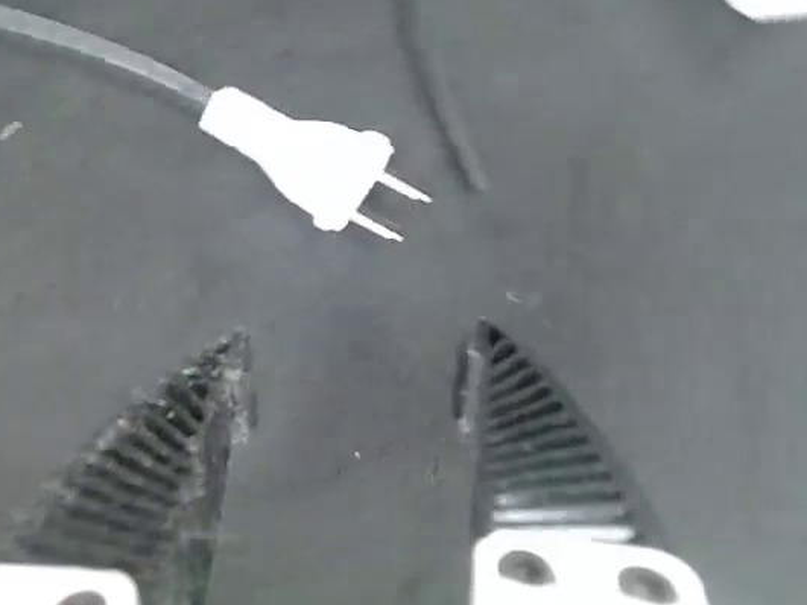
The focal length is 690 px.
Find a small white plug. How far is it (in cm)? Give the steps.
Pixel: (325, 164)
Edge pixels: (301, 207), (327, 122)
Size in the image = √((327 − 301)² + (207 − 122)²) = 89 px
Actual size ≈ 2.1 cm
Distance = focal length × actual size ÷ size in the image = 690 × 2.1 ÷ 89 = 16.3 cm
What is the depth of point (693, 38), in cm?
18.0
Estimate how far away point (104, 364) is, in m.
0.176
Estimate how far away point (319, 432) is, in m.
0.197
